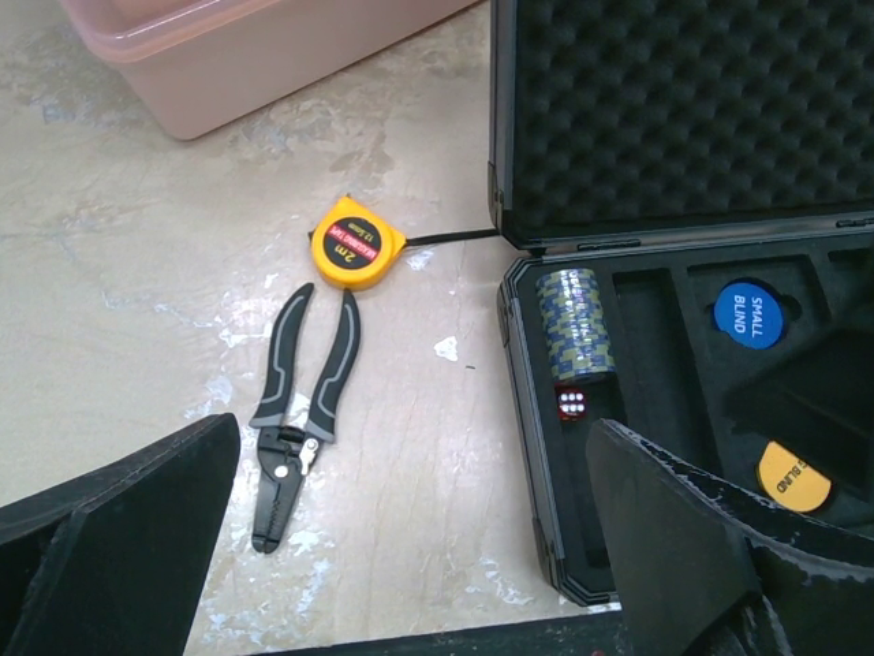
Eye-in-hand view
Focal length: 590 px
- how far away is the yellow disc at (x=794, y=484) from the blue disc at (x=750, y=315)
I need it in centimetres.
- around 11.3 cm
- The blue disc at (x=750, y=315) — how wide is it in reality? I need it in centimetres.
- around 4.9 cm
